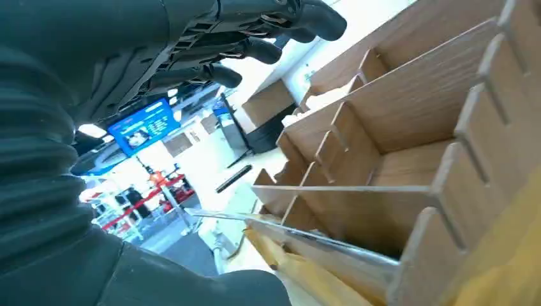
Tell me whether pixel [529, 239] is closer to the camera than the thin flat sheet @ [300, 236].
yep

